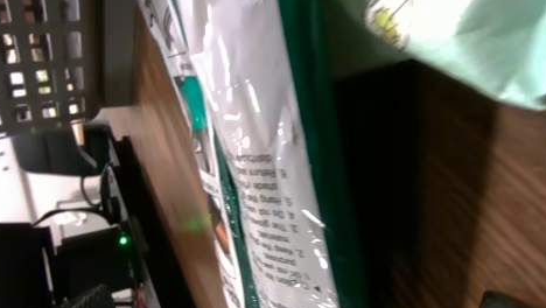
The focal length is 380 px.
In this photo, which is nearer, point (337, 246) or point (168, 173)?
point (337, 246)

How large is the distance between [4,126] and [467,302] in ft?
1.311

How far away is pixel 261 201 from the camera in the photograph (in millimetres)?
104

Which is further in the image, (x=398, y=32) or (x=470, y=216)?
(x=470, y=216)

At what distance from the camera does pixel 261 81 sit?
8.7 cm

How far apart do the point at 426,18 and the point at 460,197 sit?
0.051 meters

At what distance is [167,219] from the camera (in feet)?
1.149

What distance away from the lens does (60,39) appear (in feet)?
1.052

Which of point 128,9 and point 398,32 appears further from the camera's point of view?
point 128,9

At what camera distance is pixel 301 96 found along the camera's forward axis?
0.081m

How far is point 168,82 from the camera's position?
28.7cm

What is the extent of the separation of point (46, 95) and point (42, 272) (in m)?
0.157

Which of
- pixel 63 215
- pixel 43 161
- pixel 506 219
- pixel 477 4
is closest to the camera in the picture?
pixel 477 4

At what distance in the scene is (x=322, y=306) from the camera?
105mm

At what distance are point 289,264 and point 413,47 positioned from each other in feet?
0.220

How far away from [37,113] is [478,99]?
384 mm

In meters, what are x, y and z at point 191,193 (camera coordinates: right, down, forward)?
(-0.059, 0.029, 0.280)

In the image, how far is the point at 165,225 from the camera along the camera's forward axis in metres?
0.362

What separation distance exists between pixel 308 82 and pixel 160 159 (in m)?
0.280

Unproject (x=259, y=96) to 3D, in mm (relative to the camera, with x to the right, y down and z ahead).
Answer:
(-3, -13, 89)

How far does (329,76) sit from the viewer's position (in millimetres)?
82

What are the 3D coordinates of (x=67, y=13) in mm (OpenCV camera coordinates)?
(-163, -112, 314)

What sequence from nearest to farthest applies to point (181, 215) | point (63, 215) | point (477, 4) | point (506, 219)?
point (477, 4) → point (506, 219) → point (181, 215) → point (63, 215)
